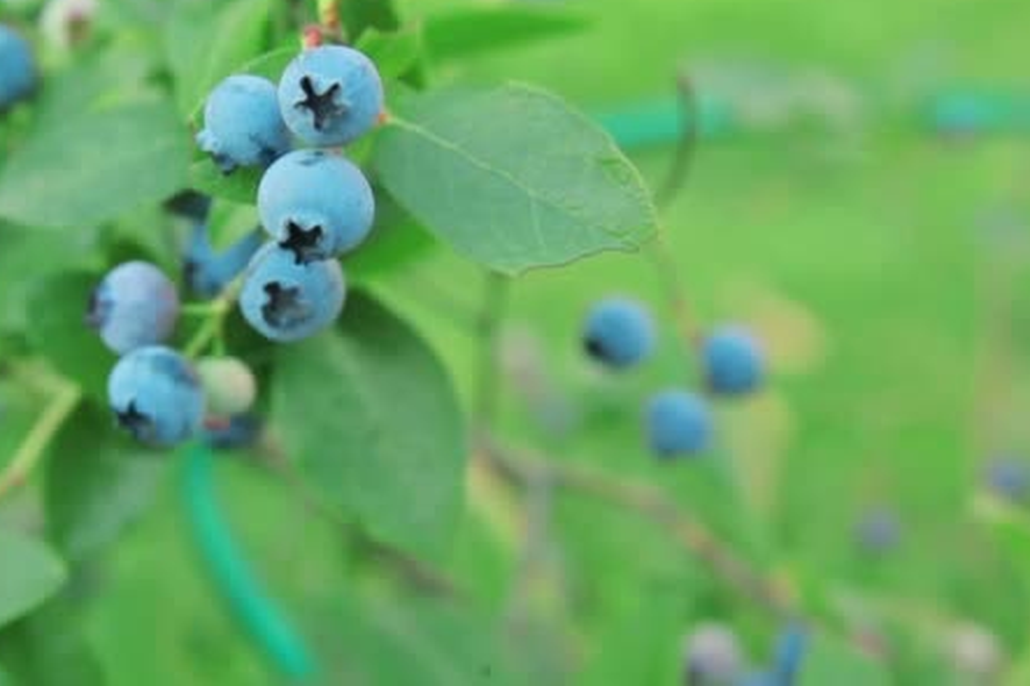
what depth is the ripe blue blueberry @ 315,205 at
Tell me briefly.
335 mm from the camera.
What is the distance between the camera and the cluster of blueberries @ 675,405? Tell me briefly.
Approximately 531 mm.
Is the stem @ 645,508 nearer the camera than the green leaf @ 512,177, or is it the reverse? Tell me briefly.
The green leaf is in front.
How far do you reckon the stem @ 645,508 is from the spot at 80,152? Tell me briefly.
Roughly 203 mm.
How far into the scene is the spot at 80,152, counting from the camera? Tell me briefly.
About 388 mm.
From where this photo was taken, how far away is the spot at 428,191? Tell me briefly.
354 mm, roughly.
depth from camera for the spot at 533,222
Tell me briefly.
That's 341 mm.
